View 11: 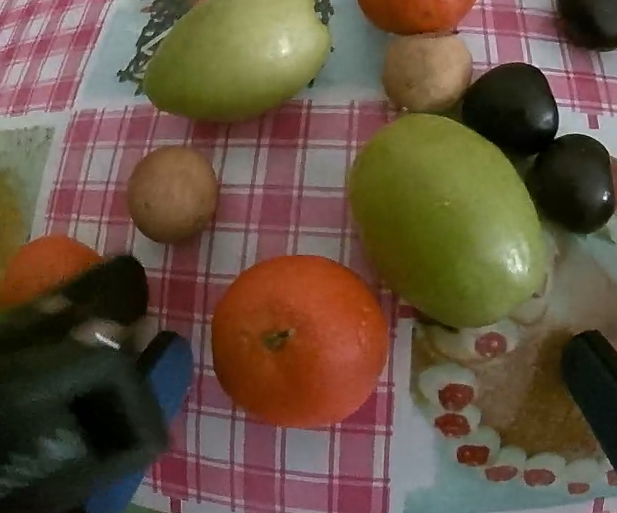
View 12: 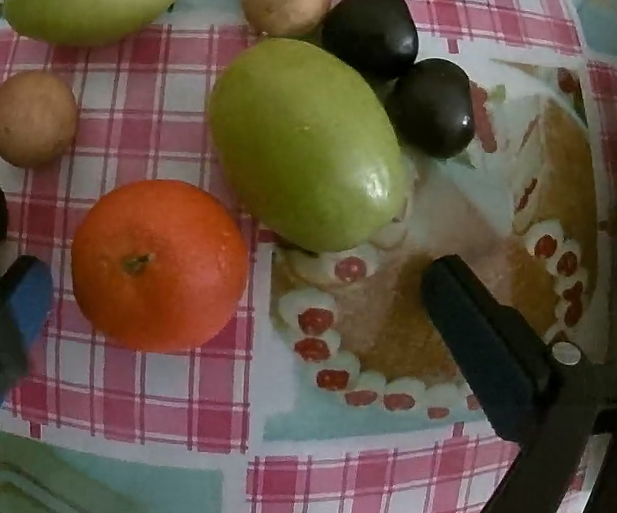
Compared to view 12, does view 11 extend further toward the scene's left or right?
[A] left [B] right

[A]

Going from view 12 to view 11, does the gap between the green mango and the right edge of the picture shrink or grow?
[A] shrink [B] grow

[A]

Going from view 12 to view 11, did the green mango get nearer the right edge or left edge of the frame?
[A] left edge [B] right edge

[B]

